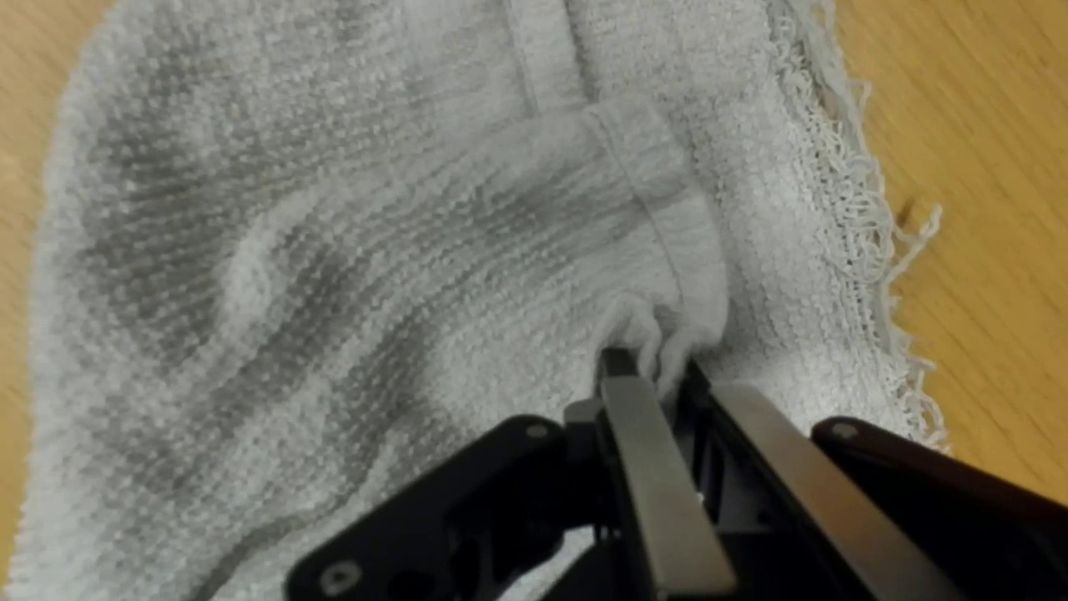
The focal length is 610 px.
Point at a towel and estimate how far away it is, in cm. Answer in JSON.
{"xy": [501, 250], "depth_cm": 16.8}
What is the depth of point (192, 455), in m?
0.149
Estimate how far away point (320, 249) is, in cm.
15.7
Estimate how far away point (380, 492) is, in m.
0.164
